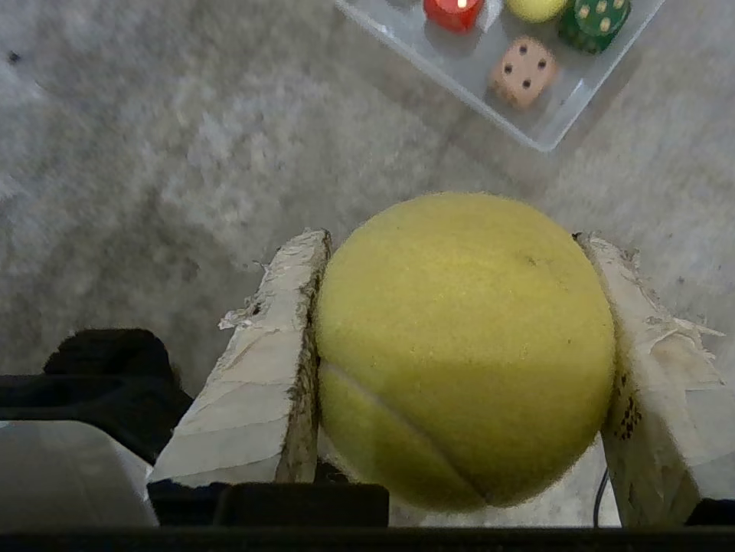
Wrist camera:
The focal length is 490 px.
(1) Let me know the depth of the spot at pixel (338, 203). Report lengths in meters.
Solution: 0.520
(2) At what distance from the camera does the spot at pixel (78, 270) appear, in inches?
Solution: 22.5
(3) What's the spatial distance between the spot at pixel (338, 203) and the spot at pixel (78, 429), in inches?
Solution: 12.0
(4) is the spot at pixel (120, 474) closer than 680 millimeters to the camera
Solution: yes
